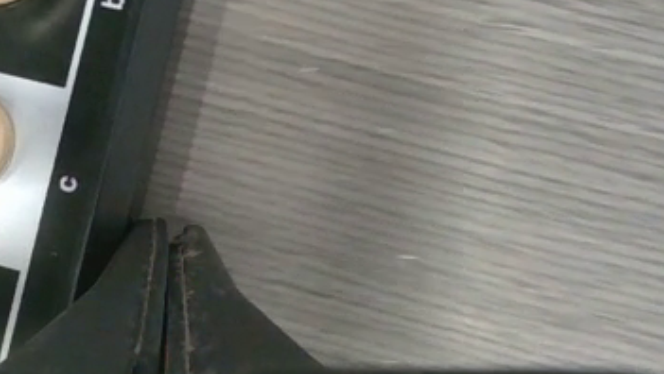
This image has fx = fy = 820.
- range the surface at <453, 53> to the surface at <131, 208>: 7 centimeters
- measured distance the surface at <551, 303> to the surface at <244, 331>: 8 centimeters
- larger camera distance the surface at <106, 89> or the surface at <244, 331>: The surface at <106, 89>
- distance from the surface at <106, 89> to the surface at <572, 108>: 8 centimeters
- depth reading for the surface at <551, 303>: 16 centimeters
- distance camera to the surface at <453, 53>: 16 centimeters
